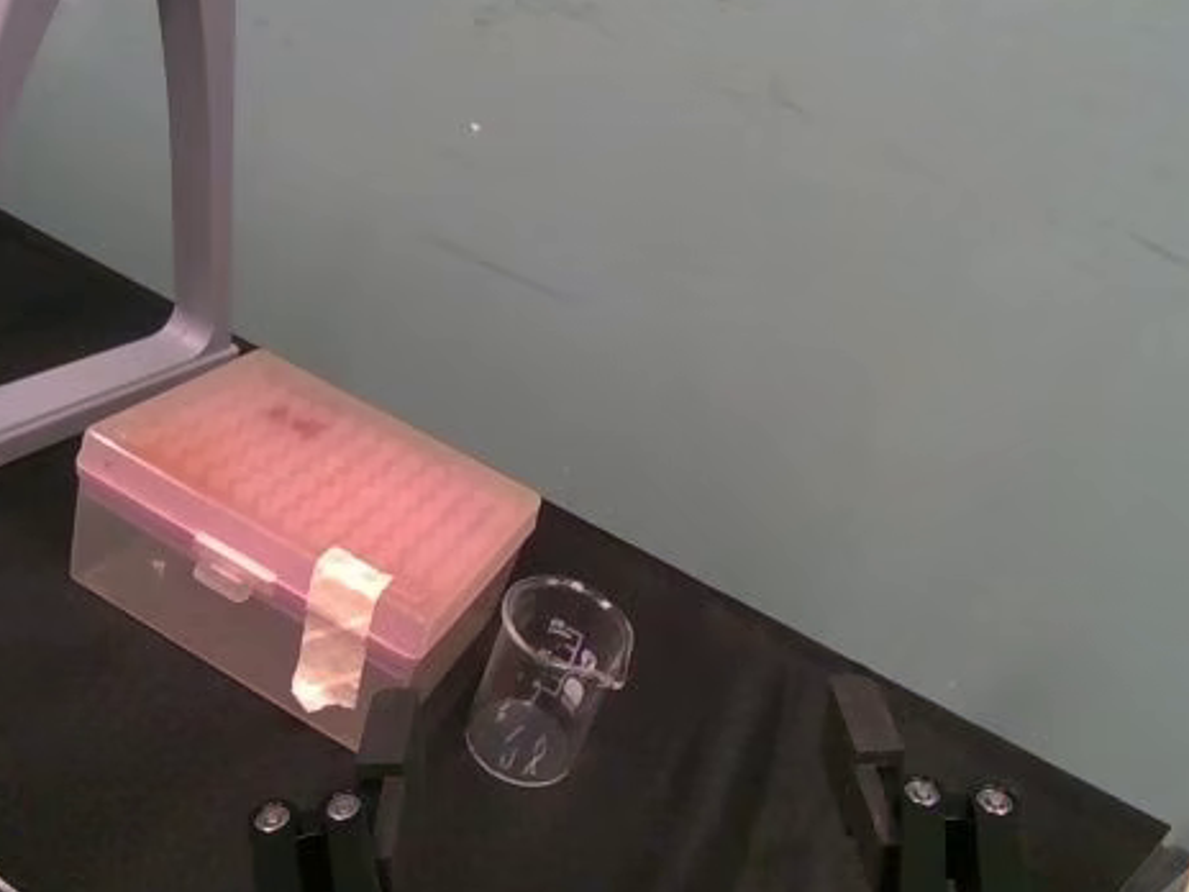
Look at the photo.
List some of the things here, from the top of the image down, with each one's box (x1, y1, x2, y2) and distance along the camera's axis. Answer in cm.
pink pipette tip box: [72, 351, 538, 748]; 27.6 cm
clear glass beaker: [466, 577, 633, 787]; 30.4 cm

